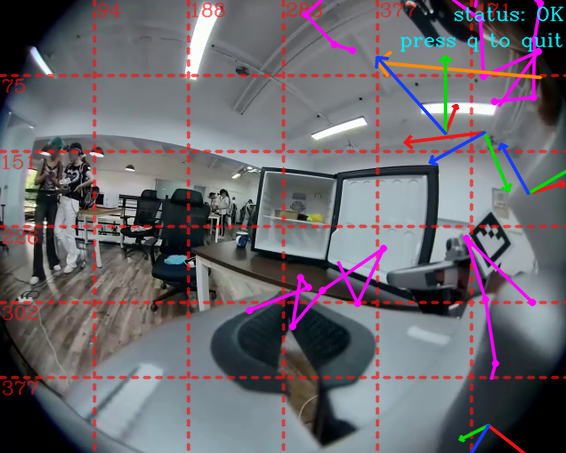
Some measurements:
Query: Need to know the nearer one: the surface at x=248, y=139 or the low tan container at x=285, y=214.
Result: The low tan container at x=285, y=214.
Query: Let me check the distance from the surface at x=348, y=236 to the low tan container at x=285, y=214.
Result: About 0.35 meters.
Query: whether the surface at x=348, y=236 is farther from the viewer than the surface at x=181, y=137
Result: No.
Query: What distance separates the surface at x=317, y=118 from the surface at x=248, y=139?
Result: About 1.93 meters.
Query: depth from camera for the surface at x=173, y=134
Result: About 2.17 meters.
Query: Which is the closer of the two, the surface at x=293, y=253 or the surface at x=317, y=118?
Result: The surface at x=293, y=253.
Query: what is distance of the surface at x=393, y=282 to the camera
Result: About 0.17 meters.
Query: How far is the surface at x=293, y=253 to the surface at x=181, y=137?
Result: About 3.60 meters.
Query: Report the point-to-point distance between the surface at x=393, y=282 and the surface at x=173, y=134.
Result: About 3.94 meters.
